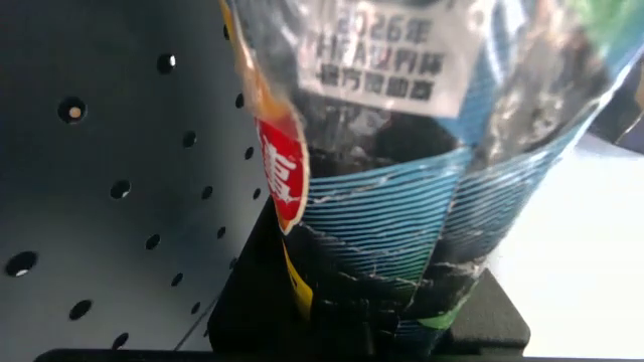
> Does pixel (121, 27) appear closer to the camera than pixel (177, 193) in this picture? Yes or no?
Yes.
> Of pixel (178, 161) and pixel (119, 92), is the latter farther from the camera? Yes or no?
No.
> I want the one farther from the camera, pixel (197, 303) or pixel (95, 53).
Pixel (197, 303).
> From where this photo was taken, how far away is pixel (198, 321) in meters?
~0.160 m.
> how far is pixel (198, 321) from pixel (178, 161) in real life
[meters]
~0.091 m.
